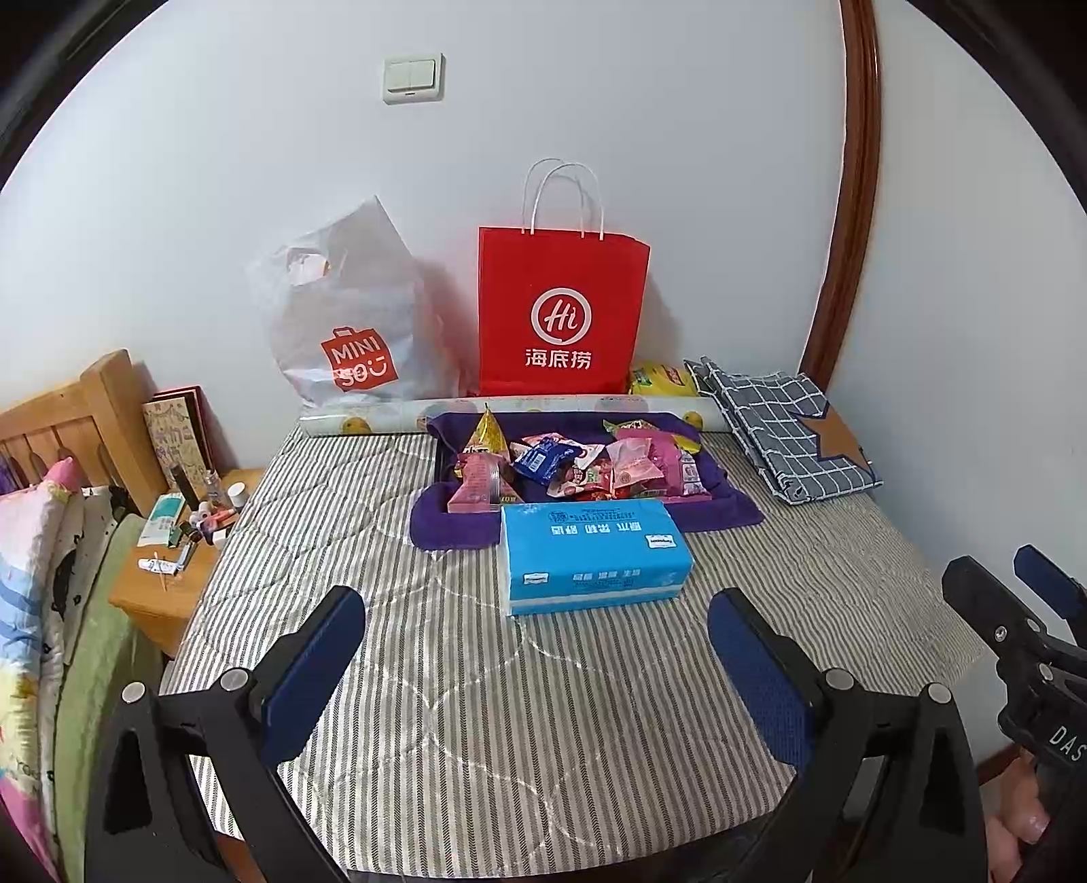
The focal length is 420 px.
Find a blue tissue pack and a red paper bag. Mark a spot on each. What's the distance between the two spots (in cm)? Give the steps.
Blue tissue pack: at (564, 556), depth ≈ 31.9 cm
Red paper bag: at (560, 295), depth ≈ 53.1 cm
Gap across the image ≈ 30.5 cm
Depth gap = 53.1 − 31.9 = 21.2 cm
Total distance = √(gap across the image² + depth gap²) = √(30.5² + 21.2²) = 37.1 cm
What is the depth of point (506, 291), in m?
0.52
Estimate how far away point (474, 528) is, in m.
0.39
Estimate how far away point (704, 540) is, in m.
0.43
